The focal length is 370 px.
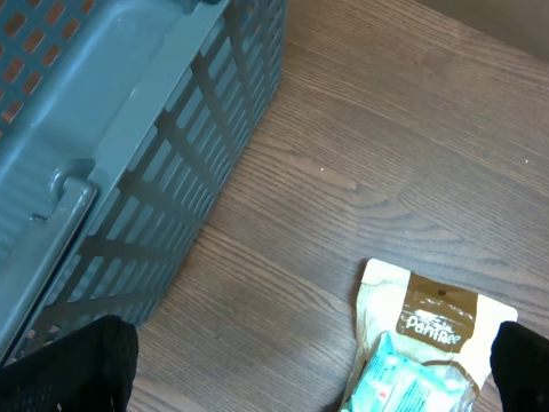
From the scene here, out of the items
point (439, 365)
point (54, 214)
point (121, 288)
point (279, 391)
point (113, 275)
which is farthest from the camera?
point (279, 391)

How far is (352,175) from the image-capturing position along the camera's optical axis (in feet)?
1.374

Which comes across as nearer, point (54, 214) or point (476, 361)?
point (54, 214)

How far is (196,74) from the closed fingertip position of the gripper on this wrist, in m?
0.168

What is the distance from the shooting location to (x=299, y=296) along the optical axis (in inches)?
15.60

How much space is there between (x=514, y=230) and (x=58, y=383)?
441 millimetres

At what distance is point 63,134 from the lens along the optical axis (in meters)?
0.441

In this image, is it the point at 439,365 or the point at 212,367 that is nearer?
the point at 439,365

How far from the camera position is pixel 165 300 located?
0.408 meters

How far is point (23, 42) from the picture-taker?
402 millimetres

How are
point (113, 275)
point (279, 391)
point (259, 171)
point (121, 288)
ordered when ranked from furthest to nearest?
point (259, 171), point (279, 391), point (121, 288), point (113, 275)

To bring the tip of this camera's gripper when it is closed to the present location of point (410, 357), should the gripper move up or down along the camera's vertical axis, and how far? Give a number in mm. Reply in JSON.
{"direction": "down", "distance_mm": 109}

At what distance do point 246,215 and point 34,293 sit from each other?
0.853 ft

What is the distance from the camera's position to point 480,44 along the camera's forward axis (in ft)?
1.444

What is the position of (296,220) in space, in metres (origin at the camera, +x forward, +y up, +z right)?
(0.414, -0.016, 0.026)

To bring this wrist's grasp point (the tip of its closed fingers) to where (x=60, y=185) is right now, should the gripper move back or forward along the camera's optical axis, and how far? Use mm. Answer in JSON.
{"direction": "forward", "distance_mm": 90}

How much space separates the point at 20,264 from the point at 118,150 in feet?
0.216

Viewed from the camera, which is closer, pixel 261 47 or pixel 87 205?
pixel 87 205

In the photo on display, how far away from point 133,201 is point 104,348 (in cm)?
15.6

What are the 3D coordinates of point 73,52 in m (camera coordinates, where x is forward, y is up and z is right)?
(0.451, 0.178, -0.231)

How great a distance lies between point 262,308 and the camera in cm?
39.7

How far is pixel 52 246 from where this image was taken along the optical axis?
0.174m

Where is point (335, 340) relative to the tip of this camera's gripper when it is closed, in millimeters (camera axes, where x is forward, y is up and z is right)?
(289, -107, 56)

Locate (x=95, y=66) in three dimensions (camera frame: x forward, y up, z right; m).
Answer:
(0.455, 0.163, -0.208)

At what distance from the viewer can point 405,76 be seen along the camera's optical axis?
43.9 cm

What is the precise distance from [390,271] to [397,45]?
280mm

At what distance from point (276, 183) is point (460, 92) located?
0.249 metres
